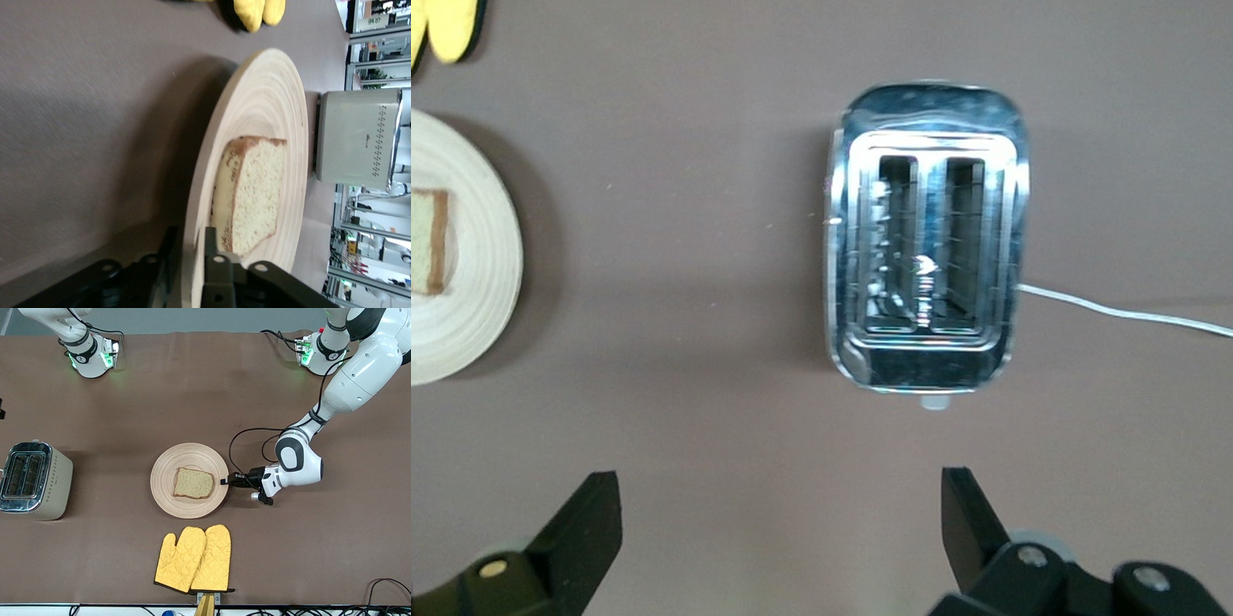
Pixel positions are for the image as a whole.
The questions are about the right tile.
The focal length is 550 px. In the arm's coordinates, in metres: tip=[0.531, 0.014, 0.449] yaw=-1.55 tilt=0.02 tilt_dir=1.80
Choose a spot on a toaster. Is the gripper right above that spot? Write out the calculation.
Toaster: pixel (927, 270)
Going straight down, the gripper lands at: (813, 283)
Offset right in the picture ≈ 0.095 m
Offset up in the picture ≈ 0.032 m
Picture right, in the arm's axes = (cos(yaw), sin(yaw)) = (cos(-1.55), sin(-1.55)) = (0.021, -1.000)
Picture up, in the arm's axes = (-sin(yaw), cos(yaw)) = (1.000, 0.021)
Move = offset right × picture right + offset up × picture up = 0.095 × (0.021, -1.000) + 0.032 × (1.000, 0.021) = (0.034, -0.094) m
Goal = tip + move = (0.531, 0.014) + (0.034, -0.094) = (0.565, -0.080) m
Distance to move = √(0.034² + (-0.094)²) = 0.100 m
Lined up (within 0.02 m)? 0.100 ≥ 0.02, so no
